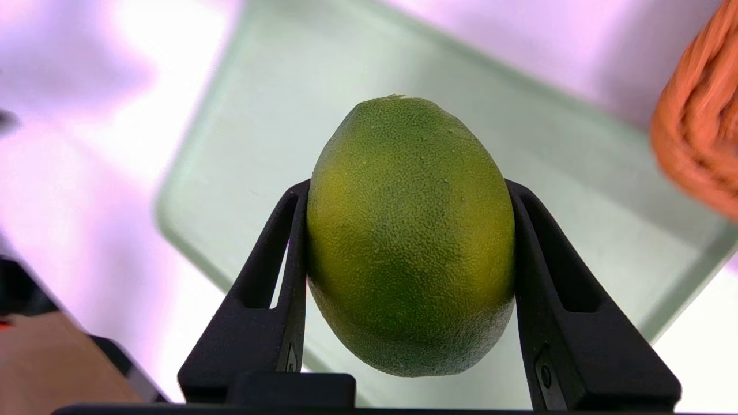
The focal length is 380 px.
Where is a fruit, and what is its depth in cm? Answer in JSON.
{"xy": [411, 222], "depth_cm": 9.7}
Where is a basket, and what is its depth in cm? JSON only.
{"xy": [695, 116], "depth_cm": 15.9}
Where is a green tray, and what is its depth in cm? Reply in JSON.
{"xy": [326, 53], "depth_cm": 31.3}
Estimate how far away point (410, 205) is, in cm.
9.8
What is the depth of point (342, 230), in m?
0.104
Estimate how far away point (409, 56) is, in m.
0.290
